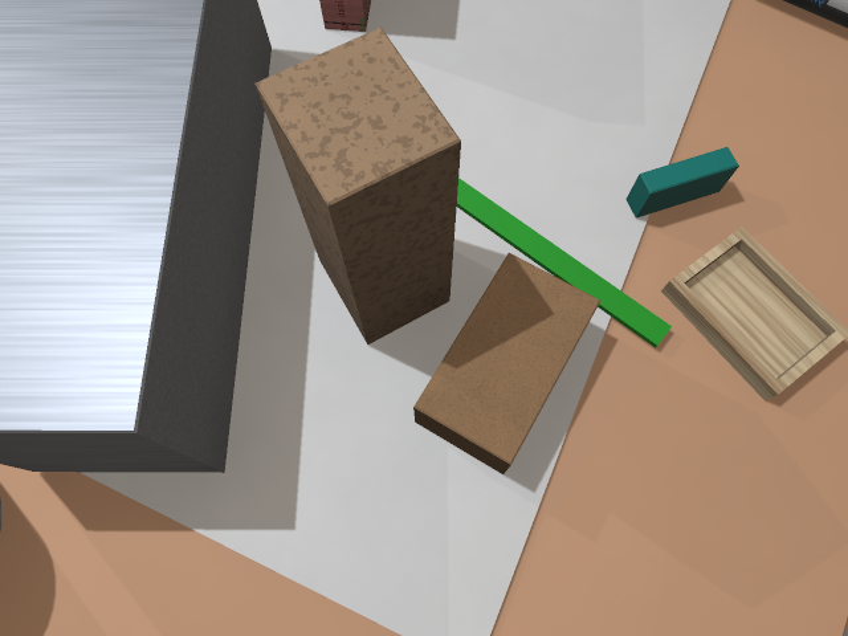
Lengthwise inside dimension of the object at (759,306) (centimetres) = 6
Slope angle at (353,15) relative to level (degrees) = 90
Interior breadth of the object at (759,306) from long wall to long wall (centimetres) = 4
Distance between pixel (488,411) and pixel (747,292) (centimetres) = 16
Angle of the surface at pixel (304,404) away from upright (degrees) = 90
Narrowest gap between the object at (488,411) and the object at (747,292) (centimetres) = 5
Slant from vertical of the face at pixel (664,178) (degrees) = 90
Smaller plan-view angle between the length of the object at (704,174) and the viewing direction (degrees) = 73
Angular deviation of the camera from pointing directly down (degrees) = 21
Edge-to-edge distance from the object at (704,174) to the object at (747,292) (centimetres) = 3
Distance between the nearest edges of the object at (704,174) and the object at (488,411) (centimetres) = 7
